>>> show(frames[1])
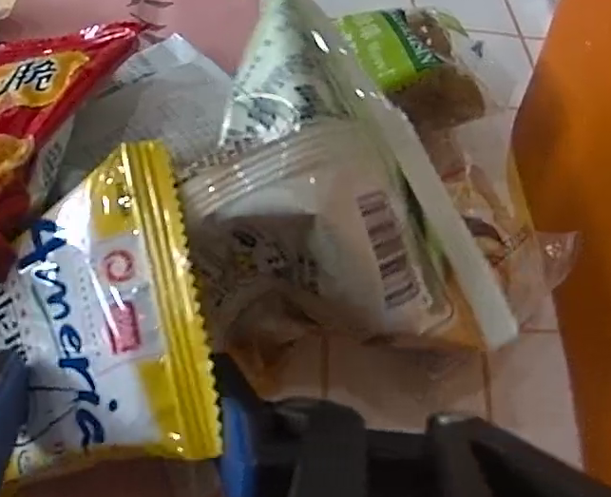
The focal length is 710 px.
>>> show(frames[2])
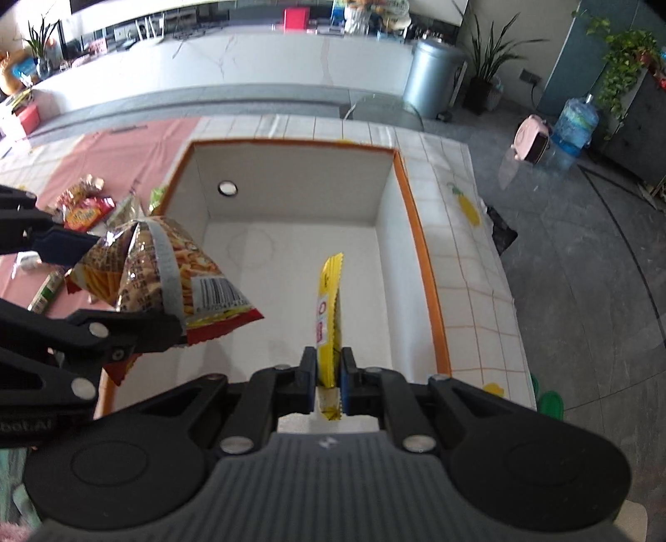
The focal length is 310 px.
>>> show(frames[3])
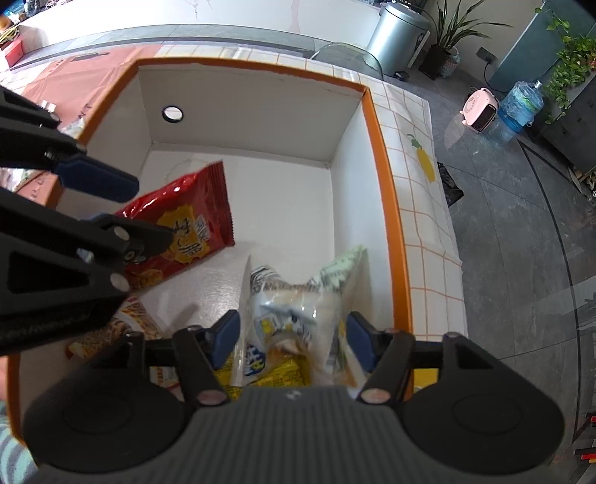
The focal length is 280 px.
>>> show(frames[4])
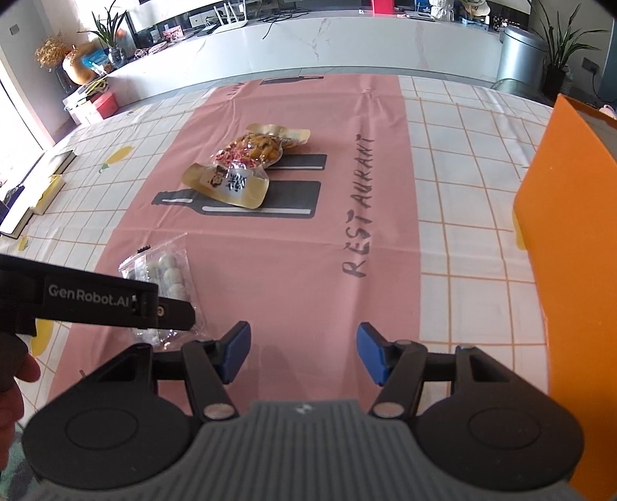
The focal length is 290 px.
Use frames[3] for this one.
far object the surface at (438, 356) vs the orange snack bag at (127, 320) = the orange snack bag at (127, 320)
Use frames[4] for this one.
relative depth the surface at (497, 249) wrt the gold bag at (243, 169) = -2 inches
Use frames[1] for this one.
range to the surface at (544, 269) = 8 inches
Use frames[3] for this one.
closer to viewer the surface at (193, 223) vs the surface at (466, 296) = the surface at (193, 223)
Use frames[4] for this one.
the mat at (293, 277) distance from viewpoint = 8 inches
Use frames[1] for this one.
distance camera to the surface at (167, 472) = 7 inches
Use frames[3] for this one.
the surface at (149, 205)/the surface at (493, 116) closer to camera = the surface at (149, 205)
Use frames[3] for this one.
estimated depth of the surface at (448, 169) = 41 inches
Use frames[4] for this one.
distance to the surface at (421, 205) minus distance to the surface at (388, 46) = -37 inches
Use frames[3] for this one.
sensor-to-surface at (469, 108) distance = 48 inches
